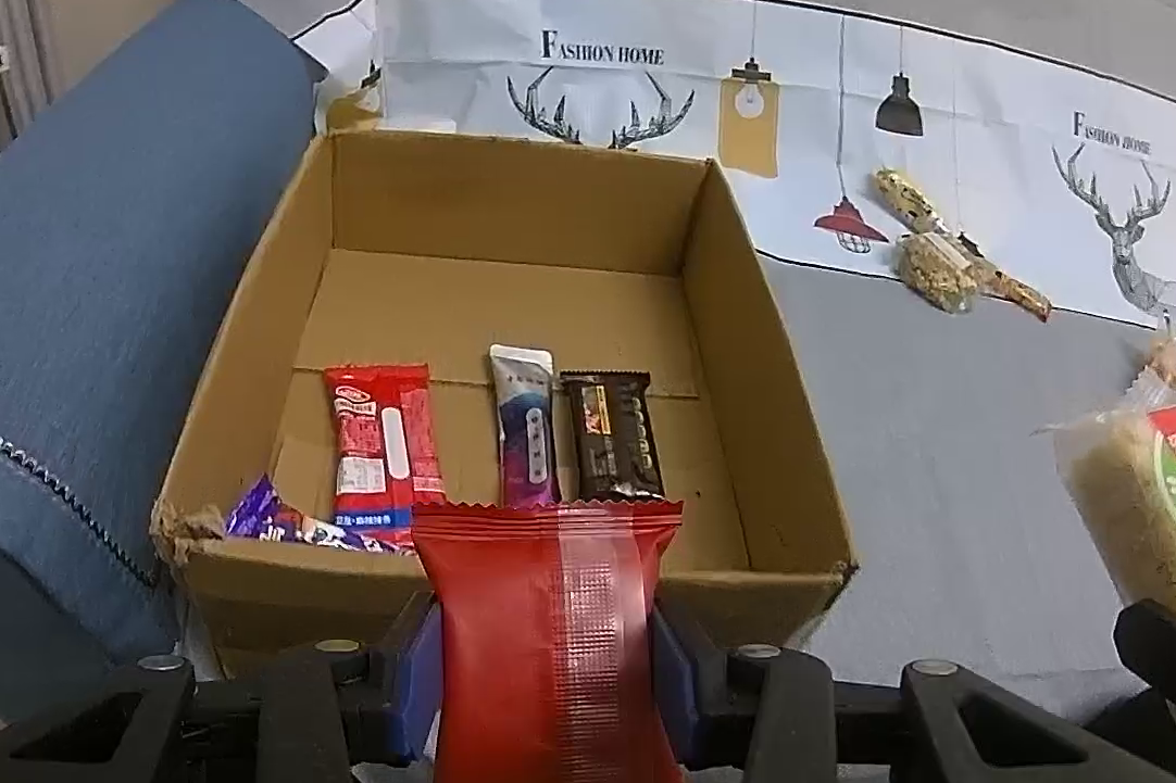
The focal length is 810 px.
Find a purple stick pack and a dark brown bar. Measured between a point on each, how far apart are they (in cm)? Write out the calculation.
Purple stick pack: at (526, 442), depth: about 45.8 cm
Dark brown bar: at (613, 437), depth: about 45.7 cm
Offset in the image plane: about 4.9 cm
Depth offset = 45.8 - 45.7 = 0.1 cm
Straight-line distance = sqrt(offset in the image plane^2 + depth offset^2) = sqrt(4.9^2 + 0.1^2) = 4.9 cm
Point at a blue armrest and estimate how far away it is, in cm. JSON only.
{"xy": [32, 344], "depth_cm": 31.8}
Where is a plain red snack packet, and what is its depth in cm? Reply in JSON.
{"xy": [559, 659], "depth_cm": 13.0}
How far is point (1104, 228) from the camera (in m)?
0.738
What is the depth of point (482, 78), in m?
0.737
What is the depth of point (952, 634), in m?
0.429
